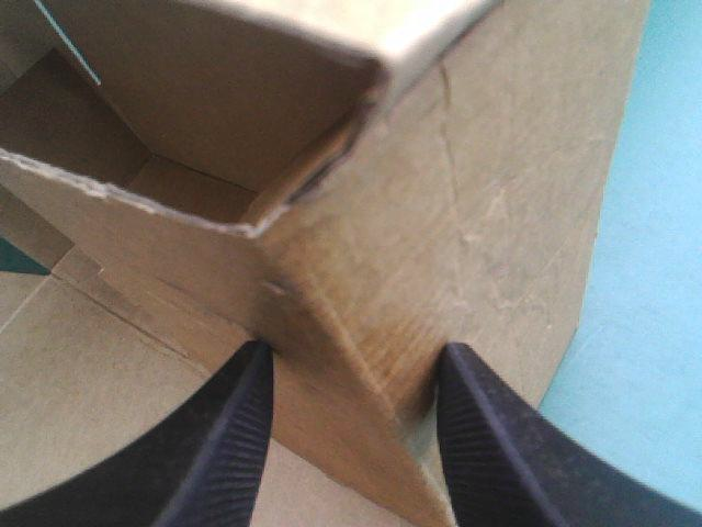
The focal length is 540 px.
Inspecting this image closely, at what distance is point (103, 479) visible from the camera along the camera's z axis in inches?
2.67

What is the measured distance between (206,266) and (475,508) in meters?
0.061

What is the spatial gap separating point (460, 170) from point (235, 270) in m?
0.041

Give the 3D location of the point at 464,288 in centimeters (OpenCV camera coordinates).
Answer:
(2.4, 1.1, 11.4)

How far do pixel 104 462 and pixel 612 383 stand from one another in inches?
8.25

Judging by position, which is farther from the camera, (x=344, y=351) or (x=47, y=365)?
(x=47, y=365)

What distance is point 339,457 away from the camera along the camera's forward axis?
0.586 ft

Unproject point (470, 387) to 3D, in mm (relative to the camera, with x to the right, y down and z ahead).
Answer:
(21, 27, 97)

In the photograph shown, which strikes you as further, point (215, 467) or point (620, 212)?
point (620, 212)

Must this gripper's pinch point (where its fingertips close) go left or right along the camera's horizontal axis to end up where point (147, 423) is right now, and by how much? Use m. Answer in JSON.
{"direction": "left", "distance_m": 0.103}

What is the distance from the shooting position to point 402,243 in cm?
8.7

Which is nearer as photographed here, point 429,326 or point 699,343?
point 429,326

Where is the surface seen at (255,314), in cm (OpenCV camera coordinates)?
(-1.7, 1.4, 9.9)

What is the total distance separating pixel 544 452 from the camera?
3.06 inches

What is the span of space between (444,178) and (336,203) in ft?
0.087

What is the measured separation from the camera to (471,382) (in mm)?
99

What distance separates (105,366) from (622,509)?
0.290 meters

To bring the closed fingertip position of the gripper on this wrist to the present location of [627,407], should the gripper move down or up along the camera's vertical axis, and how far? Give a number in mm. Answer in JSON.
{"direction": "down", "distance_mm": 36}

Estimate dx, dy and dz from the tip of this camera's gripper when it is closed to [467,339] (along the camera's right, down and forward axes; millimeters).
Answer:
(26, -8, 5)

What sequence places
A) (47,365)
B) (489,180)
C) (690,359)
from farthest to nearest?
(47,365), (690,359), (489,180)

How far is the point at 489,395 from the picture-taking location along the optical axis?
0.094 m

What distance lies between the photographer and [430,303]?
0.103m

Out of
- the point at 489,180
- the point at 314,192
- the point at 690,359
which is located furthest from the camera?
the point at 690,359

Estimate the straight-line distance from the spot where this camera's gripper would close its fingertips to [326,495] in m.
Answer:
0.131

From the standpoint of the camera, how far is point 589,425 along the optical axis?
0.219m

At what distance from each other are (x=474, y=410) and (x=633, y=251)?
195mm

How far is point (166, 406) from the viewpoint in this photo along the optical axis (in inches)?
10.83
